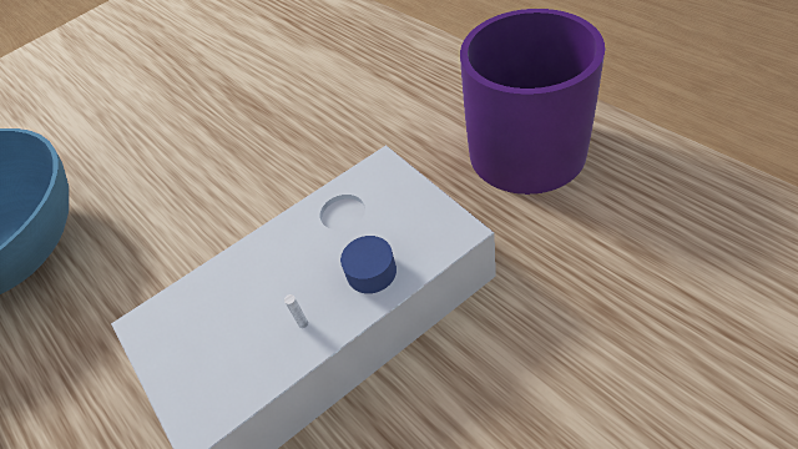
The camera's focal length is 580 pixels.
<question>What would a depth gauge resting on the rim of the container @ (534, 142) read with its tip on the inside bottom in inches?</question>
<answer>3.0 inches</answer>
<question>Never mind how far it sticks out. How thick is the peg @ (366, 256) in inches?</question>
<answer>1.0 inches</answer>
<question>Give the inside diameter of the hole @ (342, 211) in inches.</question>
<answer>1.0 inches</answer>
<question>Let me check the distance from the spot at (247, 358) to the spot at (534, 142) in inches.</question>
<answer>7.7 inches</answer>
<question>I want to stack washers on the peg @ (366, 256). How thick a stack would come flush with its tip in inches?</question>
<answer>0.5 inches</answer>
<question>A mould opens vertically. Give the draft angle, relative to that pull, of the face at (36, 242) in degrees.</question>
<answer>20 deg</answer>
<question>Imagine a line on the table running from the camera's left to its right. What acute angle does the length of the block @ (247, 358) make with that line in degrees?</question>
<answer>38 deg</answer>
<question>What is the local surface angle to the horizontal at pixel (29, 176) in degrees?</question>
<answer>54 deg</answer>
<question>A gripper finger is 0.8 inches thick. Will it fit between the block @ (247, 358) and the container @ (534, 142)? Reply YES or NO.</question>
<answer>YES</answer>
